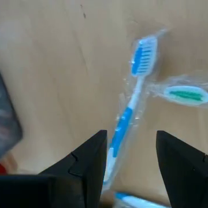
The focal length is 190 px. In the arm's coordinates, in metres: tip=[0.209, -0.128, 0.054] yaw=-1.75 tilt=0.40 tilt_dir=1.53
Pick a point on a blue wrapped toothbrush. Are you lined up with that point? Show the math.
Blue wrapped toothbrush: pixel (129, 110)
Going straight down, the gripper lands at: (153, 101)
Error right in the picture ≈ -0.022 m
Error up in the picture ≈ -0.012 m
Picture right, in the arm's axes = (cos(yaw), sin(yaw)) = (cos(-1.75), sin(-1.75)) = (-0.178, -0.984)
Picture up, in the arm's axes = (-sin(yaw), cos(yaw)) = (0.984, -0.178)
Move = error right · picture right + error up · picture up = -0.022 · (-0.178, -0.984) + (-0.012) · (0.984, -0.178) = (-0.008, 0.024) m
Goal = tip + move = (0.209, -0.128) + (-0.008, 0.024) = (0.201, -0.104) m
Length of the move = √((-0.008)² + 0.024²) = 0.025 m
Lined up (within 0.02 m)? 0.025 ≥ 0.02, so no
